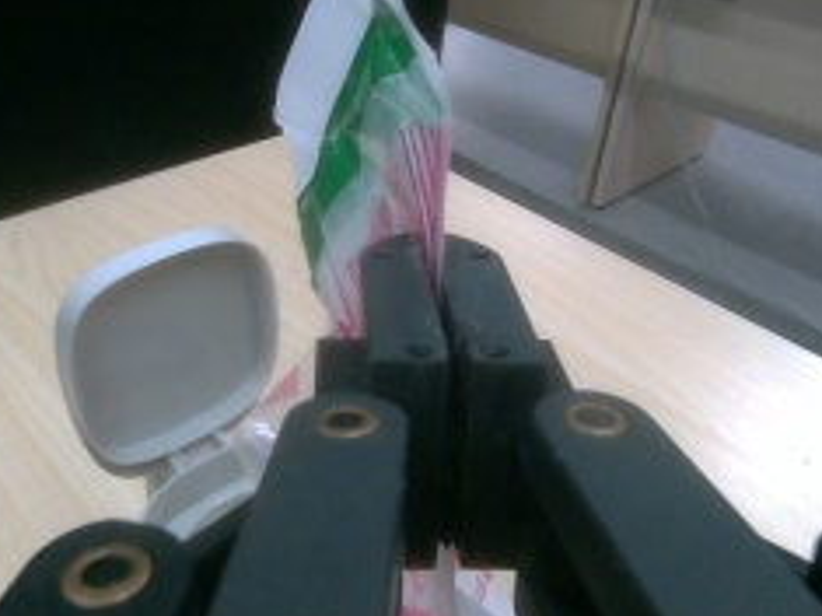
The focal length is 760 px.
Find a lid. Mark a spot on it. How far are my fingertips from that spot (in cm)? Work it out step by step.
Where the fingertips would meet: pixel (412, 285), depth ≈ 11.2 cm
Lid: pixel (166, 323), depth ≈ 24.1 cm
Forward = object depth - fingertip depth = 24.1 - 11.2 = 12.9 cm
Right of the fingertips ≈ -6.8 cm
Down from the fingertips ≈ 2.0 cm
Total distance = √(forward² + right² + down²) = √(12.9² + (-6.8)² + 2.0²) = 14.7 cm
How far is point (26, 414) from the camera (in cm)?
41.0
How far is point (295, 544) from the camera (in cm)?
5.4
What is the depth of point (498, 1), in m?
1.995
